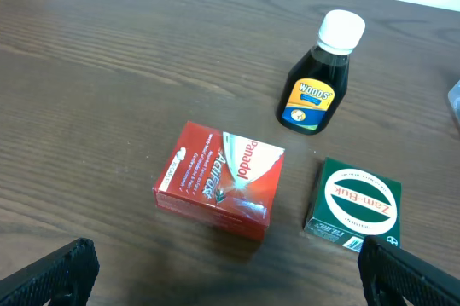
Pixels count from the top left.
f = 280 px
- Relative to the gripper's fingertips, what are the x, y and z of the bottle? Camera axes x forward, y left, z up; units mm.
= (143, -82, 90)
